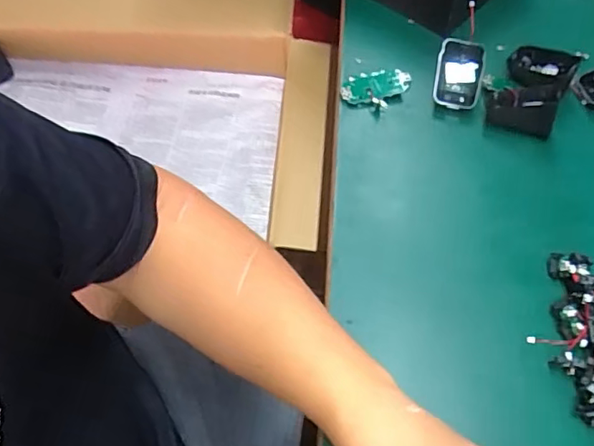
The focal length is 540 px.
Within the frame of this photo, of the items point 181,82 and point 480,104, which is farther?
point 181,82

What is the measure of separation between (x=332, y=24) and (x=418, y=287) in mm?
702

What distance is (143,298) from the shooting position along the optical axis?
15.78 inches

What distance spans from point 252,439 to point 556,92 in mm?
431

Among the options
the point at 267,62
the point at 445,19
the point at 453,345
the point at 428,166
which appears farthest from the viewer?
the point at 267,62

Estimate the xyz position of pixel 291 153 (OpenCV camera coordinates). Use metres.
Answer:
(-0.004, -0.110, 0.858)

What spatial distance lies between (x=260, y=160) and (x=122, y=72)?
255mm

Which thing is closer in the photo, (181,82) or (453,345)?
(453,345)

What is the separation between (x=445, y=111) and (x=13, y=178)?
38.6 cm

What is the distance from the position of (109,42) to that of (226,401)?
22.93 inches

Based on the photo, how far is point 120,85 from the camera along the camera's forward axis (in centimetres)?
83.1

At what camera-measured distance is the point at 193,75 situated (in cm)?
84.4

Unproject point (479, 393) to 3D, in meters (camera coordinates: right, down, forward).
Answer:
(0.142, 0.131, 0.406)

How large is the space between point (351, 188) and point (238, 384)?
8.31 inches

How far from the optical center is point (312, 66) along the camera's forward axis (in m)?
0.782

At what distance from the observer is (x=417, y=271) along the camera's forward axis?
458mm

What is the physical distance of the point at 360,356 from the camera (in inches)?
13.73

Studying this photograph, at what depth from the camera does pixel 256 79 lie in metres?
0.827

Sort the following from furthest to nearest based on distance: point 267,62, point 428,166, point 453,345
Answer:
point 267,62 → point 428,166 → point 453,345

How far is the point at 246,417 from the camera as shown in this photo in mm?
517

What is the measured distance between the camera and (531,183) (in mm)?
481

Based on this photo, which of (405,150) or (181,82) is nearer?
(405,150)

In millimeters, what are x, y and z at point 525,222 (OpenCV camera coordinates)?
(203, 0, 458)
